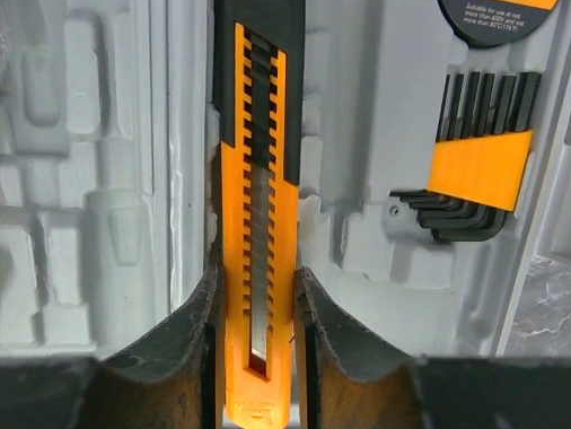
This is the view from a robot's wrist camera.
From where the picture was taken, the orange-and-black utility knife at (258, 178) is about 0.136m away.
In the real scene, the orange-and-black utility knife at (258, 178) and the spot at pixel (359, 333) are separated by 0.062m, point to point.
Along the camera's viewing axis, the spot at pixel (43, 115) is 0.139m out.
Measured from the camera, the closer of the spot at pixel (359, 333) and the spot at pixel (268, 34) is the spot at pixel (359, 333).
